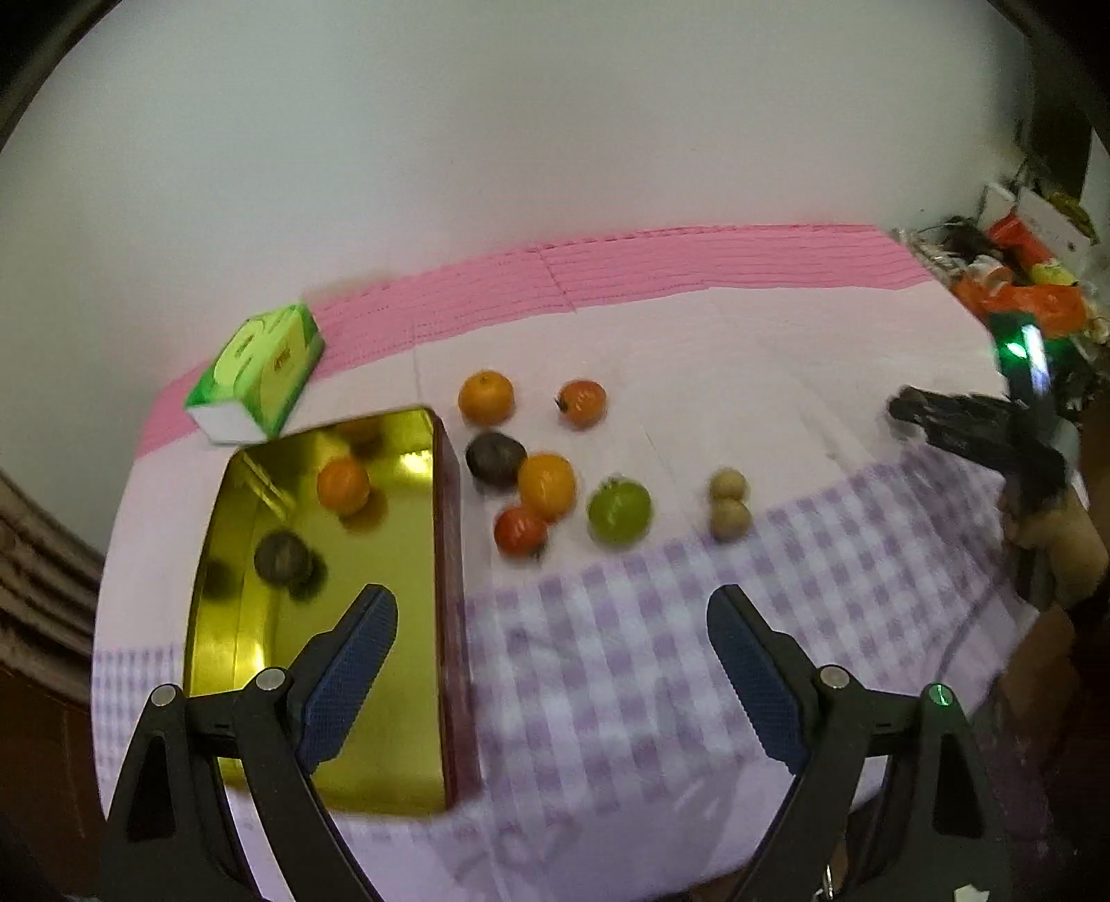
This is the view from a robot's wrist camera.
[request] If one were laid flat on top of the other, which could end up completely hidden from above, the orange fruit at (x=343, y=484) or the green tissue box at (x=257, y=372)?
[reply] the orange fruit
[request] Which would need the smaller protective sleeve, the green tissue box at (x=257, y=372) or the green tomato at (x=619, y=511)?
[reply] the green tomato
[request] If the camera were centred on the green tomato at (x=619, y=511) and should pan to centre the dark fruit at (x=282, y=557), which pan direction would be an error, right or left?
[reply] right
